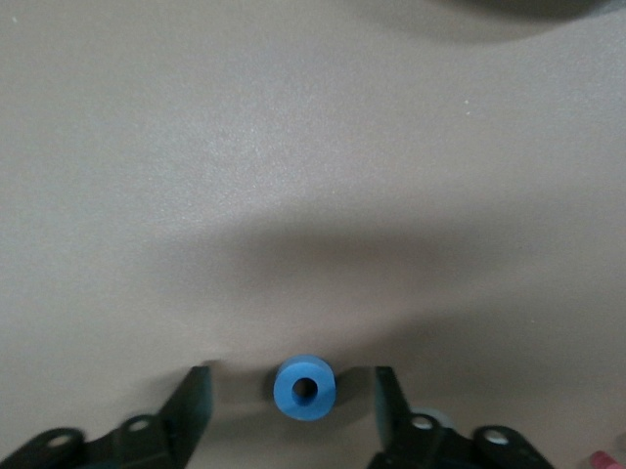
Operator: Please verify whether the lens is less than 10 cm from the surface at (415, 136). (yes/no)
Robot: no
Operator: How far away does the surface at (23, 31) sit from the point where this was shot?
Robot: approx. 14.5 cm
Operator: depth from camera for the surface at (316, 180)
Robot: approx. 15.1 cm
